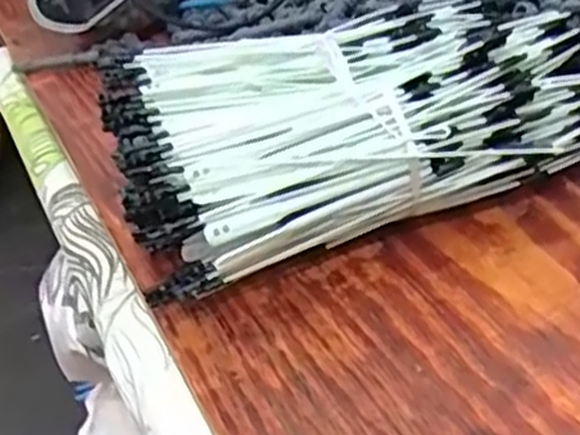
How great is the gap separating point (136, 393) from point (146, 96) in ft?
0.670

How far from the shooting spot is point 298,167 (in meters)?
0.505

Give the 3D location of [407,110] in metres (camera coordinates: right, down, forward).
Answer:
(0.072, -0.066, 0.510)

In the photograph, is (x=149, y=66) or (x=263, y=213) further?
(x=149, y=66)

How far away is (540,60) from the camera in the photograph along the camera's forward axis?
1.745 ft

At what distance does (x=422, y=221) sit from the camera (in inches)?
22.71

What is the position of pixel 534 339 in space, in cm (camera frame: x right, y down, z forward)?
(14.3, 7.1, 47.4)

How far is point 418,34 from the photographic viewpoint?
25.39 inches

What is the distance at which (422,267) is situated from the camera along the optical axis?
54.5 centimetres

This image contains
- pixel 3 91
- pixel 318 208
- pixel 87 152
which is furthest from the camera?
pixel 3 91

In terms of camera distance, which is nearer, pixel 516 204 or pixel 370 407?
pixel 370 407

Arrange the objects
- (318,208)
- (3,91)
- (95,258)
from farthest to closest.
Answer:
(3,91) > (95,258) > (318,208)

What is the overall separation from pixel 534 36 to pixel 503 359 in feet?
0.718

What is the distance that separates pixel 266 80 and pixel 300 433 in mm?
267

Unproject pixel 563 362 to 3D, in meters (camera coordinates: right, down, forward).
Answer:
(0.154, 0.082, 0.457)

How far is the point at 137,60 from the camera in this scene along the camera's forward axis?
61.8 centimetres

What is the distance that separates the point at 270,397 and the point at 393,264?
13.1 cm

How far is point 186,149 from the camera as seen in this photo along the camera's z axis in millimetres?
522

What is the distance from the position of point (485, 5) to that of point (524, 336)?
32.2 centimetres

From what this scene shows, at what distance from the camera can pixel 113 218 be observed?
0.646 metres

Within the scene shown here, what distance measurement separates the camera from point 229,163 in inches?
20.05

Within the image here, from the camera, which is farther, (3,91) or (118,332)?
(3,91)

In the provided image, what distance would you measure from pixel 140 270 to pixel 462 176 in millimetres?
233
